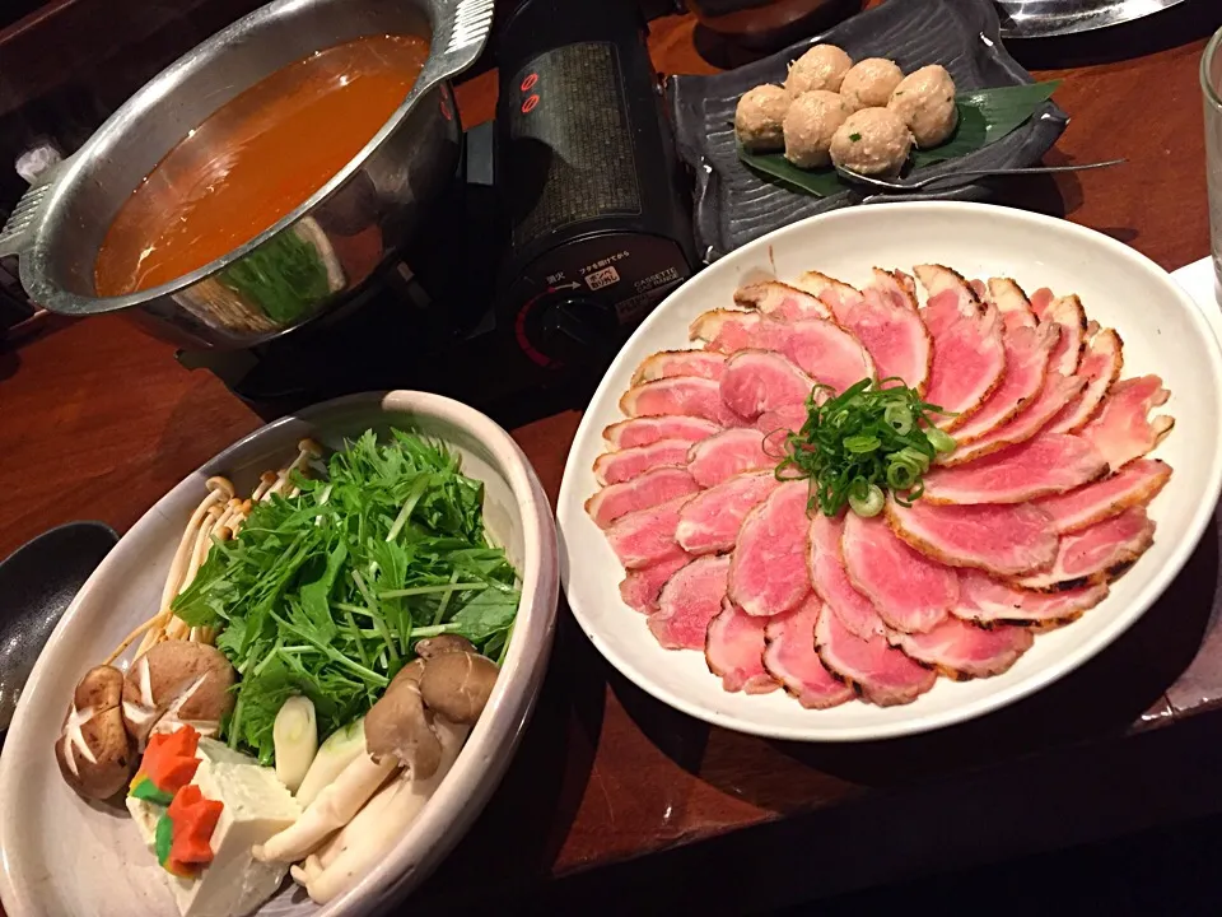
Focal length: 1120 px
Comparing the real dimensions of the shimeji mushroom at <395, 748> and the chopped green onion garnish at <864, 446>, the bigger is the shimeji mushroom.
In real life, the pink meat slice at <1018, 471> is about 6.6 centimetres long.
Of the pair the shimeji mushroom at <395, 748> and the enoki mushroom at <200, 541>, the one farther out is the enoki mushroom.
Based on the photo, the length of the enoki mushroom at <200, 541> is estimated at 13.2 centimetres.
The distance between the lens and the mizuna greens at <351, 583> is 46.8 centimetres.
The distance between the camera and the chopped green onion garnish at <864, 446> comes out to 41.6 centimetres.
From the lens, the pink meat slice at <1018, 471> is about 41.0 centimetres away.
